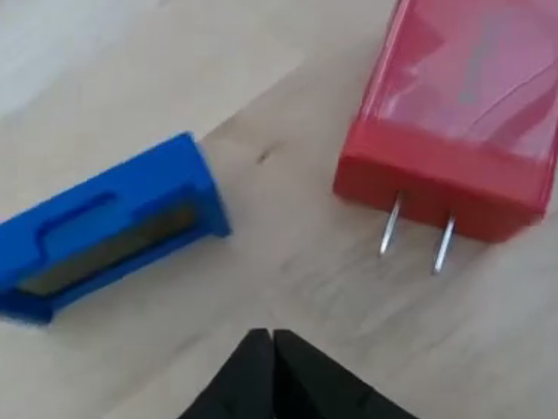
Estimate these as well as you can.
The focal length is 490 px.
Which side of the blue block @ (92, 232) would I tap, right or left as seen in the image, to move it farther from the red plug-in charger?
right
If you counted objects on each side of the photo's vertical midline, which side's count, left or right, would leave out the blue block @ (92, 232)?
right
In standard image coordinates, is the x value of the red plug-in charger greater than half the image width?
yes
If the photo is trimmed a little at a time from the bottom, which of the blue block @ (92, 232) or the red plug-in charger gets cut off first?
the blue block
